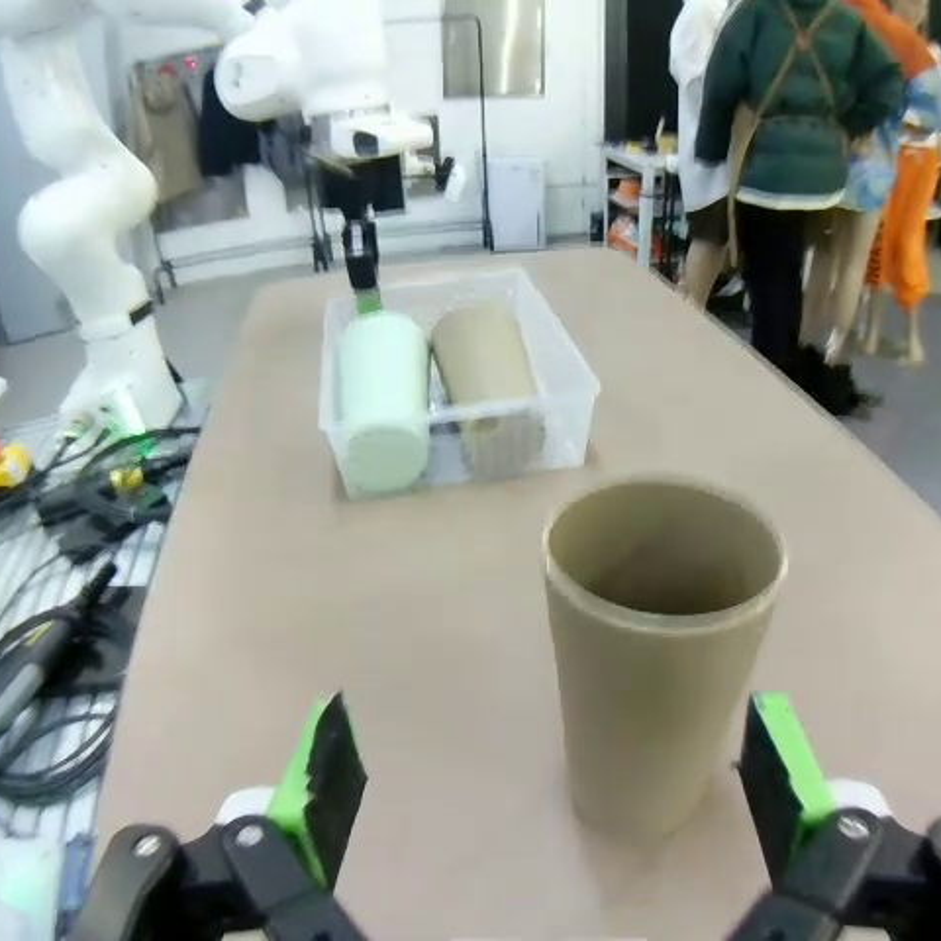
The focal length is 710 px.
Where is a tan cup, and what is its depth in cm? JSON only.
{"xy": [665, 569], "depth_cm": 28.8}
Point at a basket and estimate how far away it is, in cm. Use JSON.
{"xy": [561, 410], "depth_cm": 53.2}
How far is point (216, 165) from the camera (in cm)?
337.4
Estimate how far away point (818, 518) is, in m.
0.51
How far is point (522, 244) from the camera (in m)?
3.90
